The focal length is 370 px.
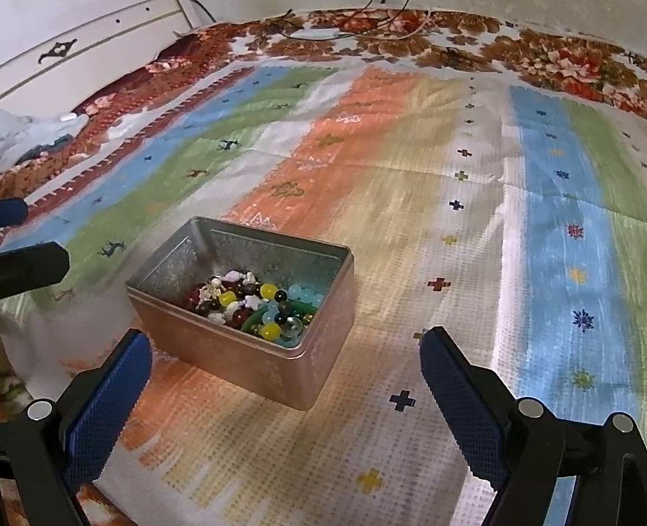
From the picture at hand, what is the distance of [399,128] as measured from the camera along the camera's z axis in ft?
1.68

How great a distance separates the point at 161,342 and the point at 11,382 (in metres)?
0.12

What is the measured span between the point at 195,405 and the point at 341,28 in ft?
3.54

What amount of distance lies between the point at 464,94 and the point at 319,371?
59.1 centimetres

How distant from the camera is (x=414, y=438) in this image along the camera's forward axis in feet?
0.66

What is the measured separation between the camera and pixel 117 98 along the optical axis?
772 millimetres

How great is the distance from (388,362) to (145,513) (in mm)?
191

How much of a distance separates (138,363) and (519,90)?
2.589 ft

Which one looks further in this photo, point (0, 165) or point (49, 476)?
point (0, 165)

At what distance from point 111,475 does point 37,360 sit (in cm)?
10.4

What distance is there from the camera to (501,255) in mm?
314

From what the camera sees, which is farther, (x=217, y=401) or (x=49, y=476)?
(x=217, y=401)

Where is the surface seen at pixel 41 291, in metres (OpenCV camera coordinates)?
(-0.303, 0.037, 0.309)

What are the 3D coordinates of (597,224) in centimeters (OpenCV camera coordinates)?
(31.6, -3.7, 33.0)

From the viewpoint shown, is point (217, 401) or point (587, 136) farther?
point (587, 136)

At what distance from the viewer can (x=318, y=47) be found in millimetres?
882

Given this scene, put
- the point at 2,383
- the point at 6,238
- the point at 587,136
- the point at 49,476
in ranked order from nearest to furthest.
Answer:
the point at 49,476, the point at 2,383, the point at 6,238, the point at 587,136

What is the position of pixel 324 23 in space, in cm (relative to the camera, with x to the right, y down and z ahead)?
(1.7, -74.7, 97.1)

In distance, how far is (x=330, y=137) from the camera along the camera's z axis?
0.51m

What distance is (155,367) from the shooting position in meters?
0.26

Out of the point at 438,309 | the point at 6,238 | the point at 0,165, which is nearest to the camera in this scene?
the point at 438,309

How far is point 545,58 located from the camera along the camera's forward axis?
2.286ft

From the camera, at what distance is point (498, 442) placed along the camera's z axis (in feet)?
0.22
